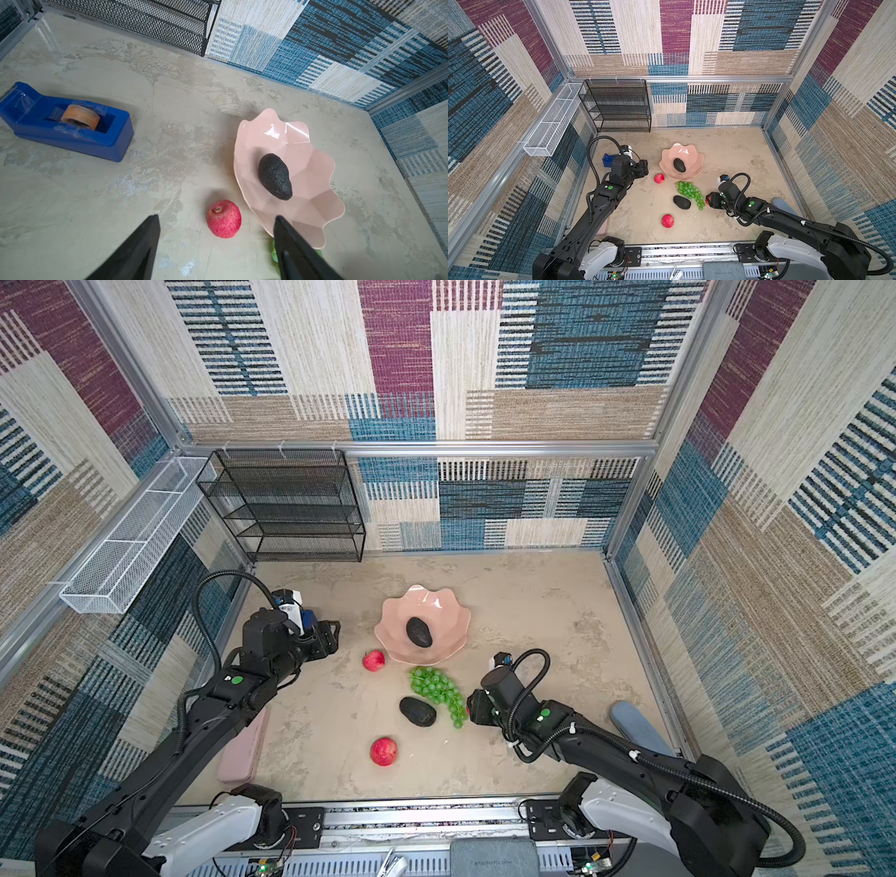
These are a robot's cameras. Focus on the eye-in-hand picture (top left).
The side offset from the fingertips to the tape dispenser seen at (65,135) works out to 0.202 meters to the left.
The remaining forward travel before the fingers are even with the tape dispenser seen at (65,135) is 0.132 meters.
